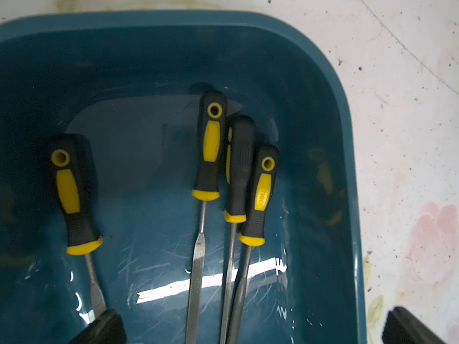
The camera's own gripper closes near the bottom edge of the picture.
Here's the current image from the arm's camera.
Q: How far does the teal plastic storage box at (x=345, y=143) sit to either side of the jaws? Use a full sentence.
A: Taken left-right from the claw, the teal plastic storage box at (x=345, y=143) is located 43 mm to the right.
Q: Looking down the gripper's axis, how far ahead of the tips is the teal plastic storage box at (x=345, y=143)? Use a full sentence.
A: Looking down the gripper's axis, the fingertips are behind the teal plastic storage box at (x=345, y=143) by 58 mm.
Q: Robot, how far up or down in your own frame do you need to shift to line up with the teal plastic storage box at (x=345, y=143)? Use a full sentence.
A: Seen from the wrist camera, the teal plastic storage box at (x=345, y=143) sits off the gripper axis vertically, at 40 mm up.
